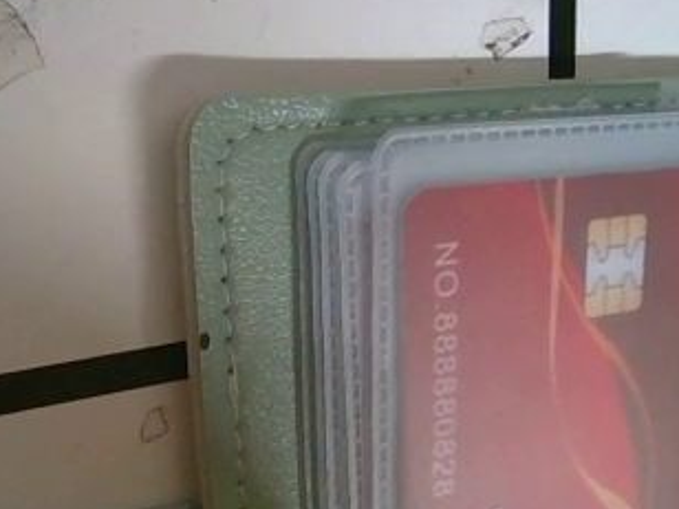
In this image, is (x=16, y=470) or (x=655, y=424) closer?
(x=16, y=470)

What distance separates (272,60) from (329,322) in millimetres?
26

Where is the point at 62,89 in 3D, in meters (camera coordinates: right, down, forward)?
(-0.025, -0.015, 0.077)

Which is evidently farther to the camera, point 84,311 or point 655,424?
point 655,424

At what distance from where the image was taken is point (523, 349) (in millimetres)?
93

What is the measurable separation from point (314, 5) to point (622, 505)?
68 millimetres

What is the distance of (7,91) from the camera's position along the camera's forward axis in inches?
2.97

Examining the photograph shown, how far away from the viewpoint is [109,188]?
80mm

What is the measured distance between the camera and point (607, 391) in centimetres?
10.0

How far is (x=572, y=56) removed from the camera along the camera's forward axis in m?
0.103

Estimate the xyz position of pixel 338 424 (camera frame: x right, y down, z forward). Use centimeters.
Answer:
(0.0, 1.7, 8.9)

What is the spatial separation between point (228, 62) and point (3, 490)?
0.046 meters

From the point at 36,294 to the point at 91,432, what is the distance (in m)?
0.015

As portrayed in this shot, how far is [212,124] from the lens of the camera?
8.3 centimetres

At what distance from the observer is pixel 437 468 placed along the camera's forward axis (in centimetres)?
9.3

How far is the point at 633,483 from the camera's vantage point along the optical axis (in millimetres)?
105
